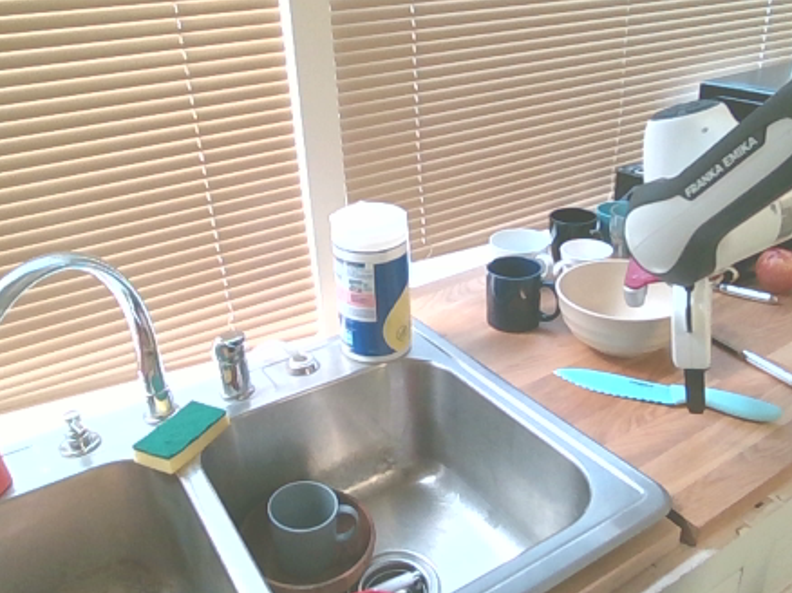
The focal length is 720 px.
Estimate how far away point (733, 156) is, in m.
0.54
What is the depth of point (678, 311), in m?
0.72
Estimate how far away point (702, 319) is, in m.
0.71
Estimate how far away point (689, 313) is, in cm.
70.9
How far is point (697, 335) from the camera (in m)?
0.72
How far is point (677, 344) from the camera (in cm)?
73.3
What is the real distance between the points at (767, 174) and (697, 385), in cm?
34.9
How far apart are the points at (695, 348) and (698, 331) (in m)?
0.02
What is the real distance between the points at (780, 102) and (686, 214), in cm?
12.2
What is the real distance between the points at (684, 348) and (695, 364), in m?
0.02
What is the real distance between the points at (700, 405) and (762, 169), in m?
0.38
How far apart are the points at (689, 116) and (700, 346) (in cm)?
22.8
